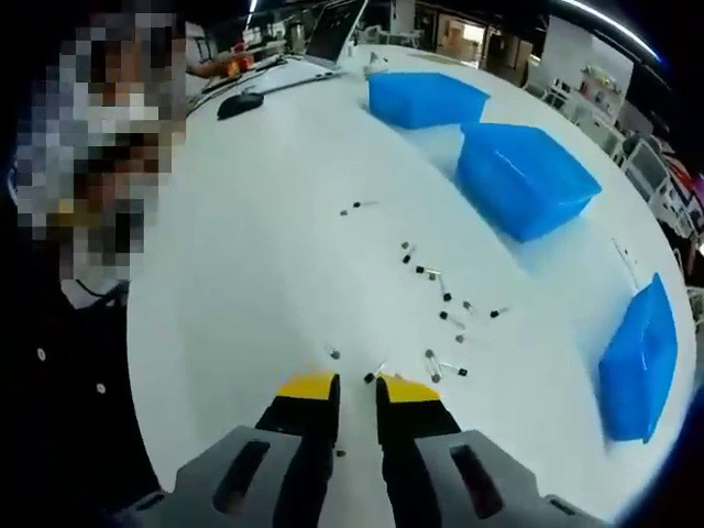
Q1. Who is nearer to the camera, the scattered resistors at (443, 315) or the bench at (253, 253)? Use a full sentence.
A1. Between the scattered resistors at (443, 315) and the bench at (253, 253), the one closer to the camera is the scattered resistors.

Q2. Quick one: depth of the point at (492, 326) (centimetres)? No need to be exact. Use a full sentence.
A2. The range from the camera to the point at (492, 326) is 13 centimetres.

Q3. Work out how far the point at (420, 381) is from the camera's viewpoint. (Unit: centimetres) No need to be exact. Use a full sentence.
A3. The distance from the camera to the point at (420, 381) is 12 centimetres.

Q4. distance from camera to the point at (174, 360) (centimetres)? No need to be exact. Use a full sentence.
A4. The camera sees the point at (174, 360) at a depth of 12 centimetres.

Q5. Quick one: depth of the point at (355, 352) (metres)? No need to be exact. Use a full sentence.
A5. Relative to the camera, the point at (355, 352) sits at a depth of 0.13 metres.

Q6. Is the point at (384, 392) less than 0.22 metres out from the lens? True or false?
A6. true

